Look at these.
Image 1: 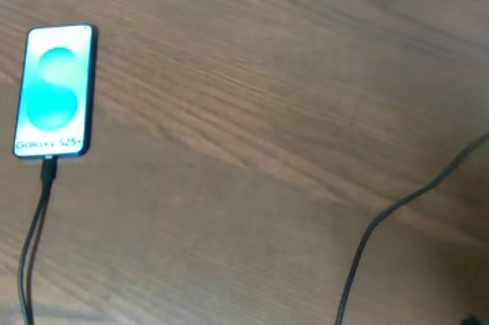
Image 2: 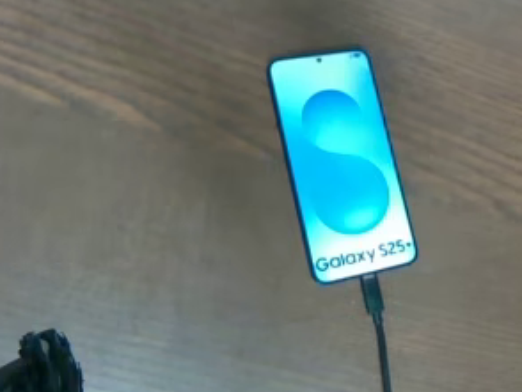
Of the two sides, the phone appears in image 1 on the left.
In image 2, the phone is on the right.
